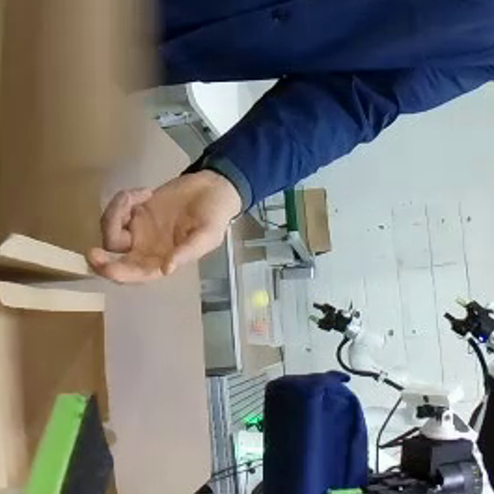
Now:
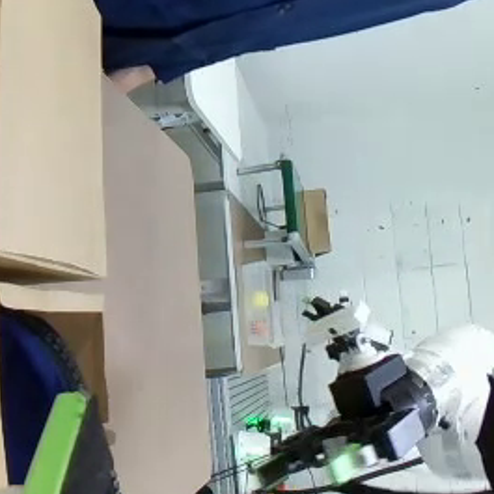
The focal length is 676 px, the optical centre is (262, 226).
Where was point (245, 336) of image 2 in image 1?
[245, 335]
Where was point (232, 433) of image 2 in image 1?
[231, 432]
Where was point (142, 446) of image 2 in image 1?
[142, 446]
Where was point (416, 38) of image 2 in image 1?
hidden
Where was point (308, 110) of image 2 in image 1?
hidden
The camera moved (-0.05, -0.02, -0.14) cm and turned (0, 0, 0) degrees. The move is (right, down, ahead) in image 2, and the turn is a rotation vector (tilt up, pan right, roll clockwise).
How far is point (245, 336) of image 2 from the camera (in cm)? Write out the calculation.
Match in image 1: (245, 335)
Lens distortion: small
Corrected for the turn = (245, 335) rotated by (0, 0, 0) degrees = (245, 335)
Parallax in y = 335 - 336 = -1 px, too small to triangulate
Depth by eye ≈ 209.9 cm
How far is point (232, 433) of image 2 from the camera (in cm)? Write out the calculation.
Match in image 1: (231, 432)
Lens distortion: too large to triangulate
Depth by eye ≈ 196.9 cm
